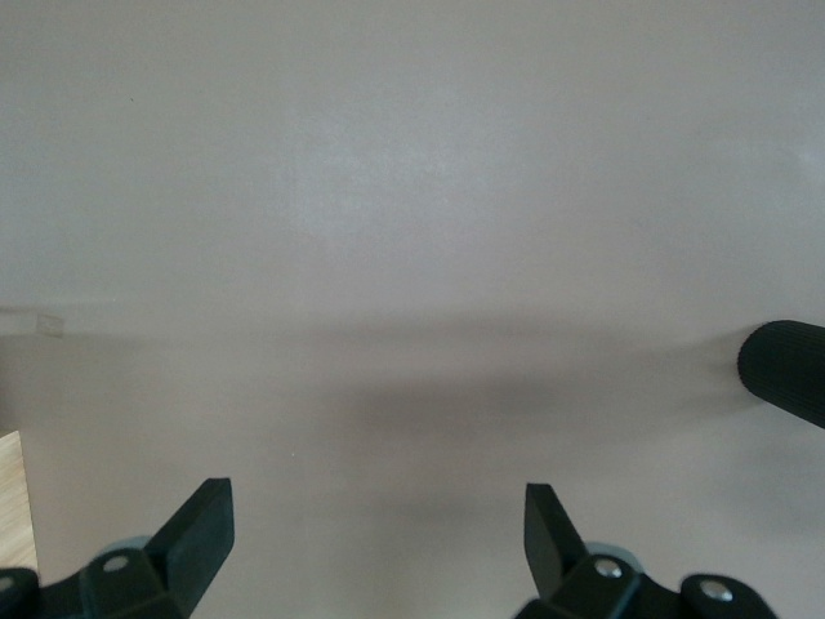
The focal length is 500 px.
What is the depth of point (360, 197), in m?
0.526
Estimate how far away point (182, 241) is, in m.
0.531
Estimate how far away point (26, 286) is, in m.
0.536
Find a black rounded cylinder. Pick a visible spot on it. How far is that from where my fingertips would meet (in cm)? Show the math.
Where the fingertips would meet: pixel (382, 493), depth ≈ 16.4 cm
Black rounded cylinder: pixel (780, 364), depth ≈ 49.8 cm
Forward = object depth - fingertip depth = 49.8 - 16.4 = 33.4 cm
Right of the fingertips ≈ 37.9 cm
Down from the fingertips ≈ -0.7 cm
Distance = sqrt(forward^2 + right^2 + down^2) = sqrt(33.4^2 + 37.9^2 + (-0.7)^2) = 50.5 cm
